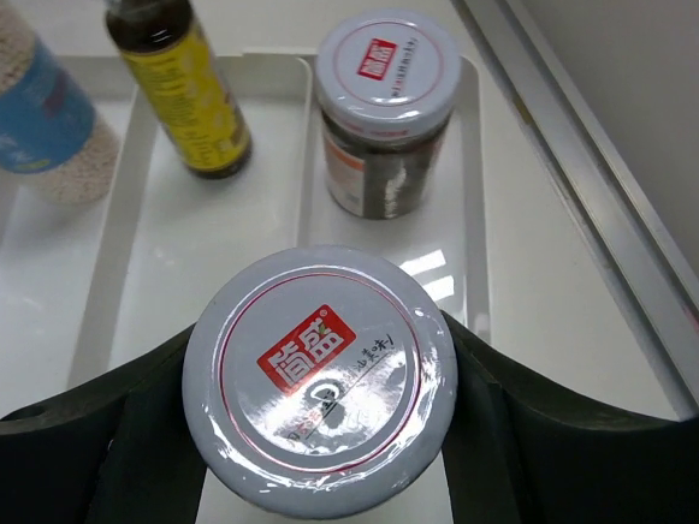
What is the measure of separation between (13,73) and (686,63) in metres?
0.343

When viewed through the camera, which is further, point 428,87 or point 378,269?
point 428,87

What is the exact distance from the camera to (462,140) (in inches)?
11.40

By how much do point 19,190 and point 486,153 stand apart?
0.284 m

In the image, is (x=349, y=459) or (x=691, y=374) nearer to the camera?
(x=349, y=459)

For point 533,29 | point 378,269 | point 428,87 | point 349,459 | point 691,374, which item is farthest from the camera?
point 533,29

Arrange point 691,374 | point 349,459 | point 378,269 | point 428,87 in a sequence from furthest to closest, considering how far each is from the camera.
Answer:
point 691,374 > point 428,87 > point 378,269 > point 349,459

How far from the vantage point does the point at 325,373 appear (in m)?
0.099

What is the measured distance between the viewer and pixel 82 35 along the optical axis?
0.334 meters

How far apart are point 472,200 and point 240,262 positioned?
136mm

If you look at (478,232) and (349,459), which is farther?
(478,232)

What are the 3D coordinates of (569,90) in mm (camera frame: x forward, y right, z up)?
(320, 149, 116)

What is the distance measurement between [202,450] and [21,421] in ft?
0.110

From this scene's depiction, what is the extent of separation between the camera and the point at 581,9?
0.329m

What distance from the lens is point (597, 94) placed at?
329mm

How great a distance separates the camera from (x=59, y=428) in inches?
2.48

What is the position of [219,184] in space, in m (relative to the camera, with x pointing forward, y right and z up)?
(0.282, -0.077, 0.046)

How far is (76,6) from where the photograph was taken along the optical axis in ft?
1.129

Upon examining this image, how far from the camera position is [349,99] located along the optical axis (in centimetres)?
18.7

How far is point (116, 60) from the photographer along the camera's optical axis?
0.912ft

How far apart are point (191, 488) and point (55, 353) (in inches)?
7.21

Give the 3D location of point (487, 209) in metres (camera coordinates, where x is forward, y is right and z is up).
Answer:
(0.250, 0.072, 0.027)

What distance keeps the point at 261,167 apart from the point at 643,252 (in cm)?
23.4
